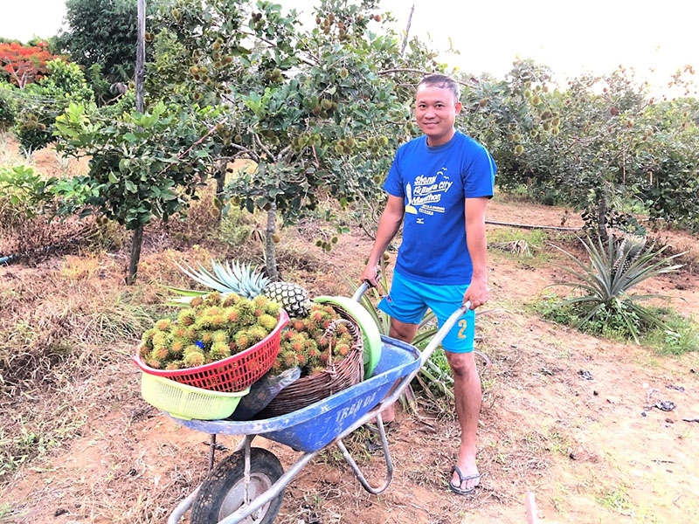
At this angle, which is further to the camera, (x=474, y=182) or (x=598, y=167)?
(x=598, y=167)

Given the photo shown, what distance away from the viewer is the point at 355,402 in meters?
1.83

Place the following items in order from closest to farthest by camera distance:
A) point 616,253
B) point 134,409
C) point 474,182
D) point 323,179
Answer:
point 474,182 → point 134,409 → point 323,179 → point 616,253

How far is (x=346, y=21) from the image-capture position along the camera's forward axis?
3828 mm

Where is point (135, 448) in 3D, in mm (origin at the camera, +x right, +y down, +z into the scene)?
(-1111, 971, 2600)

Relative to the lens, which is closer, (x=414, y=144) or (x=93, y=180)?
(x=414, y=144)

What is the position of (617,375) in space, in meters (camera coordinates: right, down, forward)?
(2.01, 0.85, 3.75)

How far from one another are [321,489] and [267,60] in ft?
9.44

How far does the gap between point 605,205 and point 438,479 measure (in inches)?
213

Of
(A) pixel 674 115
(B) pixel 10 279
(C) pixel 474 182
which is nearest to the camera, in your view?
(C) pixel 474 182

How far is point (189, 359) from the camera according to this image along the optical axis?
4.76ft

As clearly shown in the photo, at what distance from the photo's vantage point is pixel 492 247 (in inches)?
282

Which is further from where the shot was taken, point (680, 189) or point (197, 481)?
point (680, 189)

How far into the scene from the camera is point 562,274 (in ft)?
20.3

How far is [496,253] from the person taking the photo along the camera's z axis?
6906mm

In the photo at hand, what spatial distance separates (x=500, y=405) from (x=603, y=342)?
1.68 metres

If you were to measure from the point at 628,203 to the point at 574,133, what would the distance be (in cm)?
109

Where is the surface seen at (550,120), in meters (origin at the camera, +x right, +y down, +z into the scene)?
(1.30, -0.91, 3.22)

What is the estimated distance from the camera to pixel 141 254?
4992mm

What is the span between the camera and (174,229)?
570cm

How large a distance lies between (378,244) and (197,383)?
1403 millimetres

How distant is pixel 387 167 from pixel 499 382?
6.09ft

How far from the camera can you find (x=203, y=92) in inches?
155
